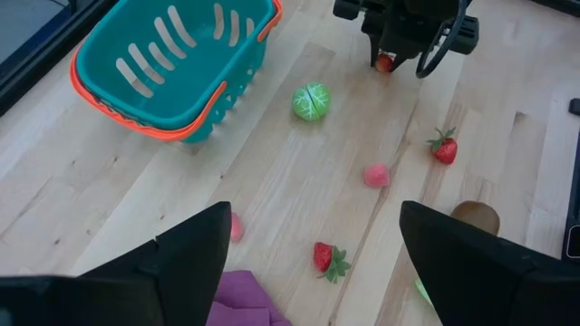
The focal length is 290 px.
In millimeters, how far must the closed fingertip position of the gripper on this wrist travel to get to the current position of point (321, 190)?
264

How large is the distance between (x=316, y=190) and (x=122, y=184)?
241 mm

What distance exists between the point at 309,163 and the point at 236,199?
0.104m

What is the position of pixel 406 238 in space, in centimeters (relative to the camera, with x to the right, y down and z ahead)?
(4.0, 2.6, 10.3)

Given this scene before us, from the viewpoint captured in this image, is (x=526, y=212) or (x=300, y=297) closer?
(x=300, y=297)

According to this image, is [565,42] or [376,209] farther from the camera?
[565,42]

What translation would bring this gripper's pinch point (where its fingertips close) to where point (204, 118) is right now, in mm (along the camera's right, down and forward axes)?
(-103, -69, 200)

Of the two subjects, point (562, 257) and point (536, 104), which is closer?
point (562, 257)

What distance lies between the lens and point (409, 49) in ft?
1.064

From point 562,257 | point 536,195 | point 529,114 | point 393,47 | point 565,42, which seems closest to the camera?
point 393,47

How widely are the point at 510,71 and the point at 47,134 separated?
681 millimetres

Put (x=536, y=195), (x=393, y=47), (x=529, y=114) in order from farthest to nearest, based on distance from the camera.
(x=529, y=114)
(x=536, y=195)
(x=393, y=47)

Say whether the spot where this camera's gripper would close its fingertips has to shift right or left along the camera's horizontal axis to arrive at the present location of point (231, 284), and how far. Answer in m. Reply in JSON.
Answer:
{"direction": "left", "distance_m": 0.074}

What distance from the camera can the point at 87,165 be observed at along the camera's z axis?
0.367 meters

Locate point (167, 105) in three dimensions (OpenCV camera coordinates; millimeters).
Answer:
(-173, -83, 403)

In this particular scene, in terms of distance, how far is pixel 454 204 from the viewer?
1.227ft

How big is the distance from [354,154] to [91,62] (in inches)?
13.00

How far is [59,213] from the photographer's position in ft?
1.127

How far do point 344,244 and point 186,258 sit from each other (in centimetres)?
30.0

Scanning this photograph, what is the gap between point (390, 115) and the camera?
1.372ft

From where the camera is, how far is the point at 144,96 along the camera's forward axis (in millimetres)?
404

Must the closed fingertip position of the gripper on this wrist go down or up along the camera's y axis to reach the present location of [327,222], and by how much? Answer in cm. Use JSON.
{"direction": "down", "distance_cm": 5.0}

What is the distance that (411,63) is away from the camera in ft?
1.495

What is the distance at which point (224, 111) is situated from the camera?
38.3 centimetres

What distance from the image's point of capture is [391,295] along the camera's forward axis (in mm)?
330

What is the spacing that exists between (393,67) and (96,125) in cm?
42.5

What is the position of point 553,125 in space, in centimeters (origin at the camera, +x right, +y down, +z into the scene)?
(38.3, -5.9, 42.6)
